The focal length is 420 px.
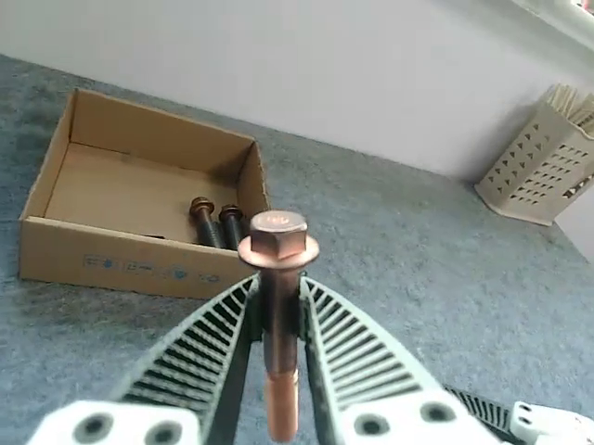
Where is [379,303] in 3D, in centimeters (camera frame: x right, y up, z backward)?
(7.2, -7.3, -37.1)

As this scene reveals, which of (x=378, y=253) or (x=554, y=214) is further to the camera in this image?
(x=554, y=214)

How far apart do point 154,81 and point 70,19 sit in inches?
3.56

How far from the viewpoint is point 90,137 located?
351 mm

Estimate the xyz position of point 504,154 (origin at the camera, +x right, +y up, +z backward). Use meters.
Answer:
(0.304, 0.098, -0.619)

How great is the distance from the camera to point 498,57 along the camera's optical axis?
51.8 centimetres

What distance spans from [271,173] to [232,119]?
0.095 meters

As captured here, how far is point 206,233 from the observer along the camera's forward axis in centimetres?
32.9

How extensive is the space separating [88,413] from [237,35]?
42.3 centimetres

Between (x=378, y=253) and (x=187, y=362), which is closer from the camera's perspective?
(x=187, y=362)

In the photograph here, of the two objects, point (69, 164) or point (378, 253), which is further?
point (378, 253)

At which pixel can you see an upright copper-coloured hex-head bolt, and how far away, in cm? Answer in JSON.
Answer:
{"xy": [277, 248], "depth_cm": 9.6}

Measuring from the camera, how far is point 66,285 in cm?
26.1

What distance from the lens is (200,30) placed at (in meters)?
0.419

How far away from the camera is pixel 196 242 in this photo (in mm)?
330

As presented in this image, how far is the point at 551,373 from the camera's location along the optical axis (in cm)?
39.6

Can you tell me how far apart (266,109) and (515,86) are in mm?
332

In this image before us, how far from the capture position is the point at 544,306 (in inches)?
18.87
